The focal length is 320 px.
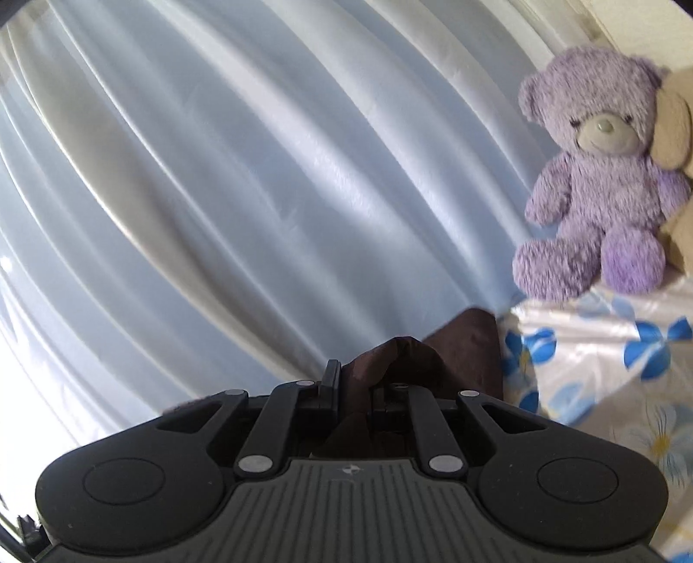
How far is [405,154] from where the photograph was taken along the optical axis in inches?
20.48

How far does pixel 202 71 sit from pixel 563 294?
0.728 m

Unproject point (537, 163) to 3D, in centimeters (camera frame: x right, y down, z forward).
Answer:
(33.9, -24.8, 48.4)

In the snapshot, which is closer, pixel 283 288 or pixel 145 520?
pixel 145 520

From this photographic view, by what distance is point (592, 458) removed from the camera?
4.9 cm

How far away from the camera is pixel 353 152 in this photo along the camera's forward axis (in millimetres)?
561

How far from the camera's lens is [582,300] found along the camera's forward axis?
34.8cm

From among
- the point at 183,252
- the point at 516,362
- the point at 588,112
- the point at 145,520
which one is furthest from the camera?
the point at 183,252

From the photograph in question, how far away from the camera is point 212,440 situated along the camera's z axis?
0.062 metres

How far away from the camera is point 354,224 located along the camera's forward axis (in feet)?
2.024

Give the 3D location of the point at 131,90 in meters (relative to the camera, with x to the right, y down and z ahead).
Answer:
(-0.440, -0.414, 0.421)

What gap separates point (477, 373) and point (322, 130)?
1.603 feet

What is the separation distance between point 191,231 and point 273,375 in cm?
34.2

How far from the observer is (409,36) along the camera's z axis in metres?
0.425

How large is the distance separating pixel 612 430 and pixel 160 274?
0.724 m

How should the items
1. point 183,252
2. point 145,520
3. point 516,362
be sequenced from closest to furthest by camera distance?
point 145,520 < point 516,362 < point 183,252

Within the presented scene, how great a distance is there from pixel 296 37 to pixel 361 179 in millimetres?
343

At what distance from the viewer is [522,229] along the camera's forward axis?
1.790 ft

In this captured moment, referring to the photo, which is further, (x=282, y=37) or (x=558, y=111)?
(x=282, y=37)

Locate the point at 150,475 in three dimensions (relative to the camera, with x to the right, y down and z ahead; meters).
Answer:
(-0.039, 0.034, 0.046)

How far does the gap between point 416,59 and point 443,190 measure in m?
0.253

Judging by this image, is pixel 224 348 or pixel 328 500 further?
pixel 224 348

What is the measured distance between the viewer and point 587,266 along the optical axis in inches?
13.00
